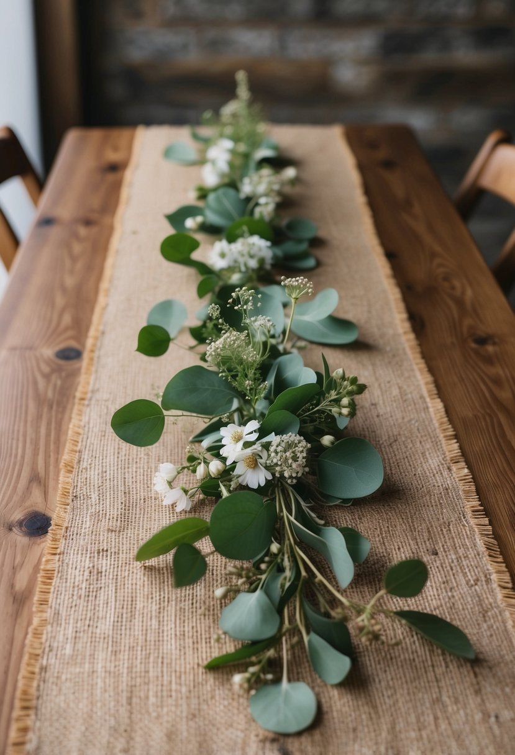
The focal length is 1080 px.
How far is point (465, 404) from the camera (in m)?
1.170
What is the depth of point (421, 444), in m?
1.103
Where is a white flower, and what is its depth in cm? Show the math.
Pixel: (252, 467)
Edge pixels: (251, 447), (255, 488)
Span in the image = √((255 − 251)² + (488 − 447)²) = 41 px
Real span ≈ 3.8 cm
Depth = focal length × real span ÷ span in the image = 1080 × 3.8 ÷ 41 = 100.1 cm
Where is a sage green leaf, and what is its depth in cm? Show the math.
Pixel: (438, 632)
Edge pixels: (395, 611), (475, 653)
Span in the image = √((475 − 395)² + (653 − 611)²) = 90 px
Real span ≈ 7.5 cm
Depth = focal length × real span ÷ span in the image = 1080 × 7.5 ÷ 90 = 90.0 cm
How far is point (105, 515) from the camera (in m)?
1.008
